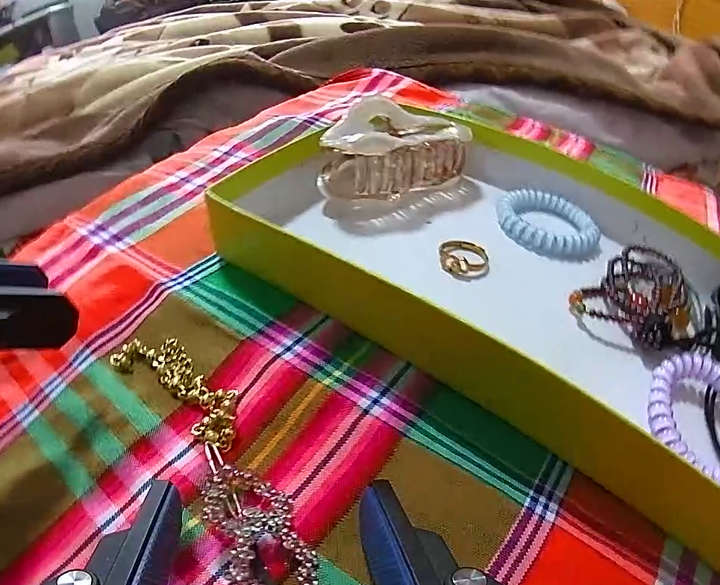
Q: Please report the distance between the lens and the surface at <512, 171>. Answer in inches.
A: 9.6 inches
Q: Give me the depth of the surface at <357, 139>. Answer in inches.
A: 7.9 inches
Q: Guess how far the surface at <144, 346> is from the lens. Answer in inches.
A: 6.3 inches
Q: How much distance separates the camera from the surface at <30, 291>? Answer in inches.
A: 4.4 inches
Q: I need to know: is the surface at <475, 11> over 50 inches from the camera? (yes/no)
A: no
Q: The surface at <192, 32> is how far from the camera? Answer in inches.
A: 37.8 inches
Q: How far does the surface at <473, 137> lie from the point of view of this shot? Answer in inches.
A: 9.9 inches
